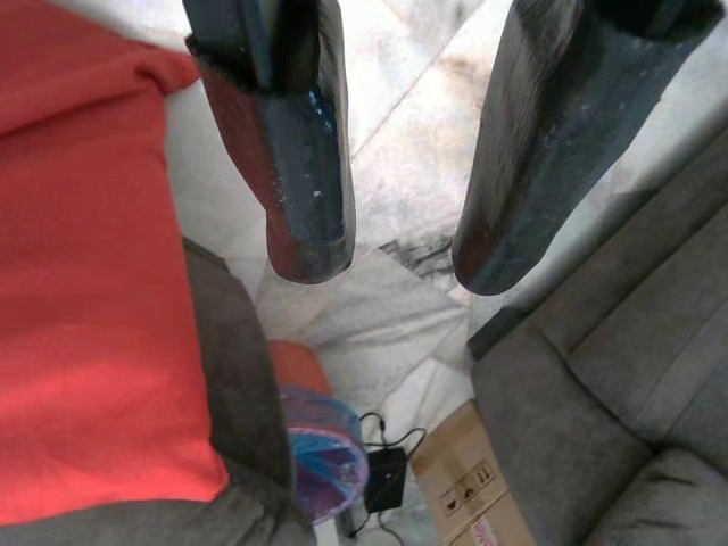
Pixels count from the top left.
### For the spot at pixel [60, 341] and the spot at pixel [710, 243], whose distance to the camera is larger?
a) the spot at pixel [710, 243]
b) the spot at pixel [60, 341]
a

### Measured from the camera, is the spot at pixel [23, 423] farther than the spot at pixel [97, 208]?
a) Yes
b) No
b

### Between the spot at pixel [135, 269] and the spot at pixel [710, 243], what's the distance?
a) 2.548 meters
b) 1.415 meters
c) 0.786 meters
c

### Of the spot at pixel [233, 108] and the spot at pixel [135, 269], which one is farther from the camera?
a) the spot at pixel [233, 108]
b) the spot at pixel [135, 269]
b

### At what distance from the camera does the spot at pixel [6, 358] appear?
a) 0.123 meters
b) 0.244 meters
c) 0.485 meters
b

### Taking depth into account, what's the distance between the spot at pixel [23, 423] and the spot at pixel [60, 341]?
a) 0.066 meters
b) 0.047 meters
b

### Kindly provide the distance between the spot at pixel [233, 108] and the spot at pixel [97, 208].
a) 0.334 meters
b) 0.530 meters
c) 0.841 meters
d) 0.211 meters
a

